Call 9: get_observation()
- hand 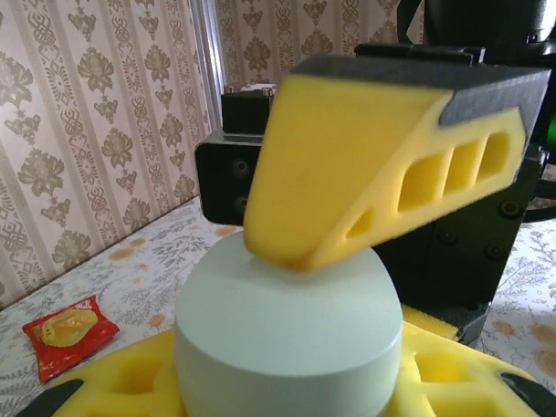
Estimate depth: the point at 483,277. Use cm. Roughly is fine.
12 centimetres

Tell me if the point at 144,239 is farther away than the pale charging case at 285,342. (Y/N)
Y

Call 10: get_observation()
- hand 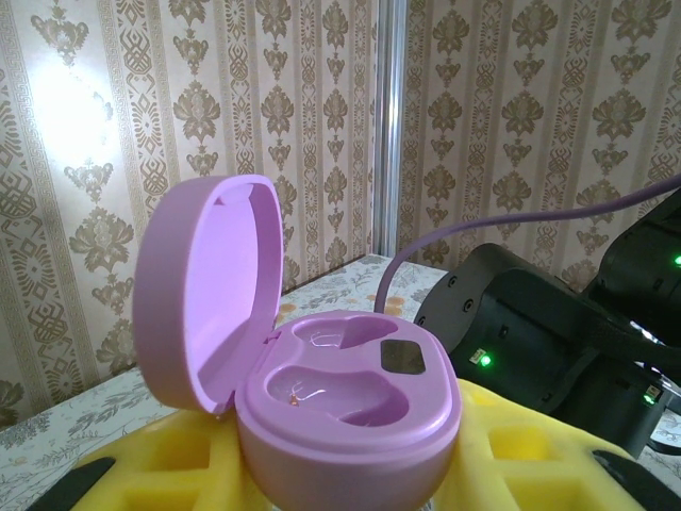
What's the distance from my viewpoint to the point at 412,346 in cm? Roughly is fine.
9 centimetres

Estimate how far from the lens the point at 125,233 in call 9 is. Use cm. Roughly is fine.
69 centimetres

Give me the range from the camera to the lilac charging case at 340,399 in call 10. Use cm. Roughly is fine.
7 centimetres

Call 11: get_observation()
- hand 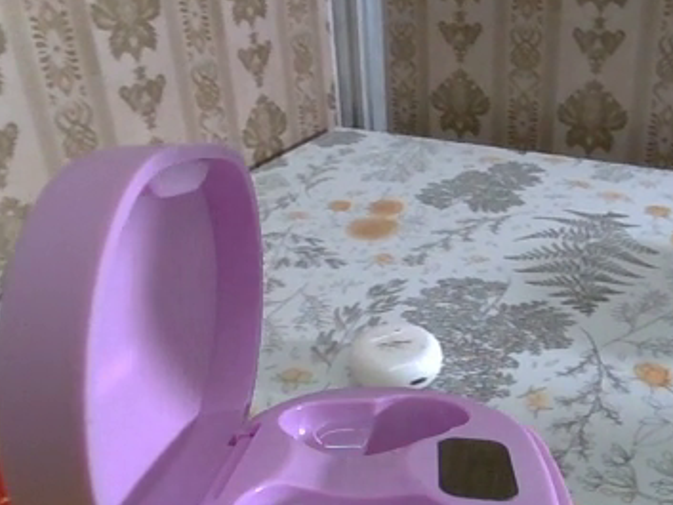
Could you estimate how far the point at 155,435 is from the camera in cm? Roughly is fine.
9 centimetres

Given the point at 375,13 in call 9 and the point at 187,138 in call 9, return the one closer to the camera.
The point at 375,13 in call 9

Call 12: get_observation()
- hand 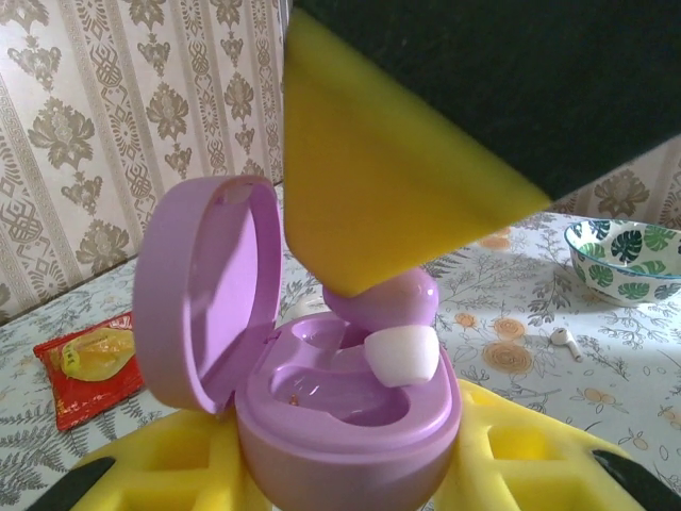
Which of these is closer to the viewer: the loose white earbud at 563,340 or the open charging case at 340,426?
The open charging case

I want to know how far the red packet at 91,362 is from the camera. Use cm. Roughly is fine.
33 centimetres

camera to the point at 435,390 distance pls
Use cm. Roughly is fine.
7 centimetres

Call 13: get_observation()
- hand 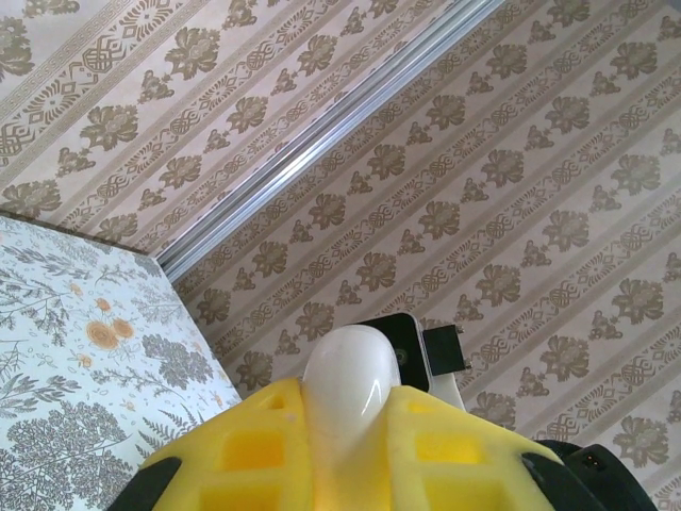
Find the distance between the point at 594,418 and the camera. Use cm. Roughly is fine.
59 centimetres

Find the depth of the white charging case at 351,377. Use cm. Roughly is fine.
8 centimetres

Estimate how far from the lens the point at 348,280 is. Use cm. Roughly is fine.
71 centimetres

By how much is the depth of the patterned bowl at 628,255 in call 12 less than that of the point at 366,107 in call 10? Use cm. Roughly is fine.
37 centimetres

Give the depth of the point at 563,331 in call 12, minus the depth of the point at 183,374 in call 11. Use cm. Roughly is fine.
26 centimetres

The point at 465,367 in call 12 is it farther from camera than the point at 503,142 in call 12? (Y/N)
Y

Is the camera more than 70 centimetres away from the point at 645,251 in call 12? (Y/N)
N

